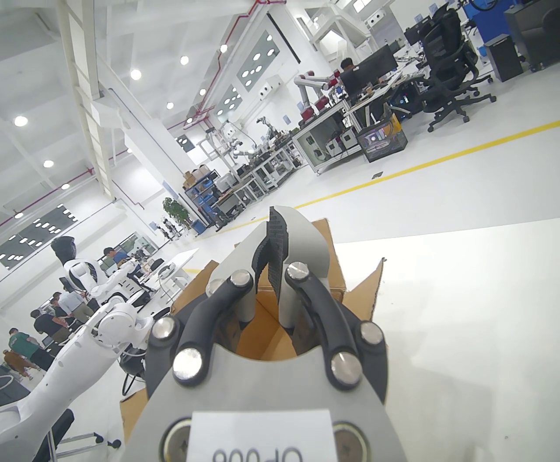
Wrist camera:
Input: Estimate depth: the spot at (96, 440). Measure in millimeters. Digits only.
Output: 1483
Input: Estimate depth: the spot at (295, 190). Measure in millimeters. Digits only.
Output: 4235
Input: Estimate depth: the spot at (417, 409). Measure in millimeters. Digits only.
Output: 279
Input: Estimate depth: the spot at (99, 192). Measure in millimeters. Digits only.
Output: 7122
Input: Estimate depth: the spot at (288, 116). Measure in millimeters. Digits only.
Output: 6508
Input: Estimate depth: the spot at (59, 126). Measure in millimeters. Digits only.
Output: 5831
